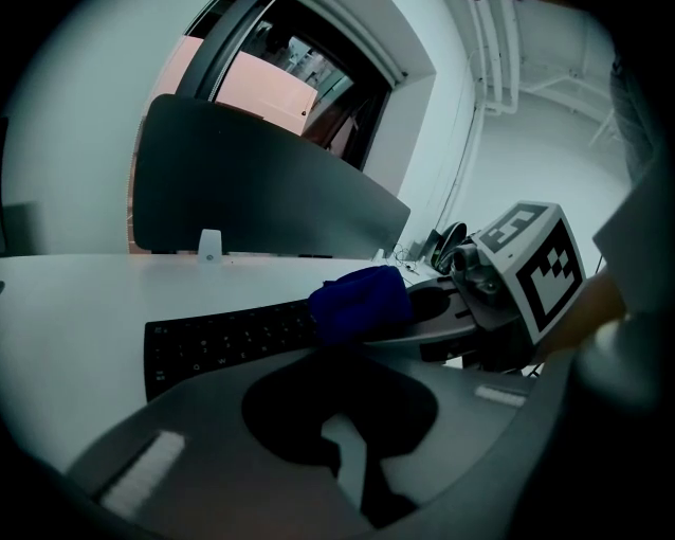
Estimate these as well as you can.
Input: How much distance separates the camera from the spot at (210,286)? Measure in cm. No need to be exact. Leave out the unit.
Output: 20
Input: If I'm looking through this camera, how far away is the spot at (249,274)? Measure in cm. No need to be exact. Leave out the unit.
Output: 26
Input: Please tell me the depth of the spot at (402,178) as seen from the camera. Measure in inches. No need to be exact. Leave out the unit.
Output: 24
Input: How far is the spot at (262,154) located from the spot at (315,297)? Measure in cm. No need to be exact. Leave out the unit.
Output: 25
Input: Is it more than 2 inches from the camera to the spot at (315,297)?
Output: Yes
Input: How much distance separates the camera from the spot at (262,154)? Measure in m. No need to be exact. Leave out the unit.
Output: 0.21
